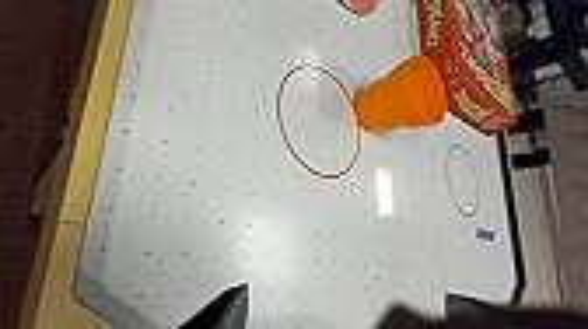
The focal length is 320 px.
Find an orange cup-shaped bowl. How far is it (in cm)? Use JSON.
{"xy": [404, 92], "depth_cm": 32.7}
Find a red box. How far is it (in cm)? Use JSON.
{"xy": [467, 61], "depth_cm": 52.2}
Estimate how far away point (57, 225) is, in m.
0.18
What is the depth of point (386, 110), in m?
0.35
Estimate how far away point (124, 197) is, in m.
0.21
